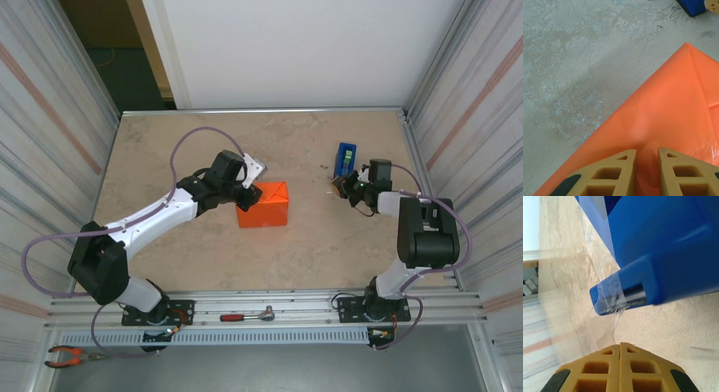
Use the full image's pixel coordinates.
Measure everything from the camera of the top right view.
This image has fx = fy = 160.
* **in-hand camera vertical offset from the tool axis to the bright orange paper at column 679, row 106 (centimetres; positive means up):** 2.3
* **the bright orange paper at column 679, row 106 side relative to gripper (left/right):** right
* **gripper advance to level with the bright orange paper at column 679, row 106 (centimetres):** 1.8
